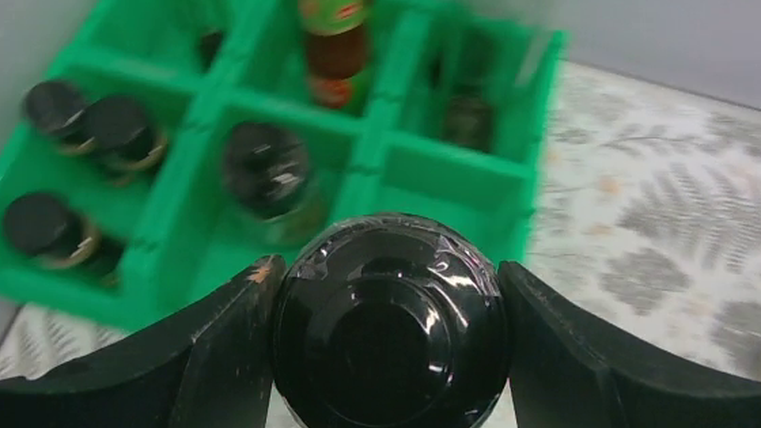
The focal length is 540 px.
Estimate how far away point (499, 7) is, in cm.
47.5
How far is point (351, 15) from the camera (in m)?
0.342
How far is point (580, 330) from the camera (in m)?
0.093
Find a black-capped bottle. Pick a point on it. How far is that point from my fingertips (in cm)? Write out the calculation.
Where the fingertips would meet: at (390, 273), depth ≈ 14.9 cm
Black-capped bottle: at (42, 227), depth ≈ 31.2 cm
Forward = object depth - fingertip depth = 31.2 - 14.9 = 16.3 cm
Right of the fingertips ≈ -20.7 cm
Down from the fingertips ≈ -0.7 cm
Total distance = √(forward² + right² + down²) = √(16.3² + (-20.7)² + (-0.7)²) = 26.4 cm
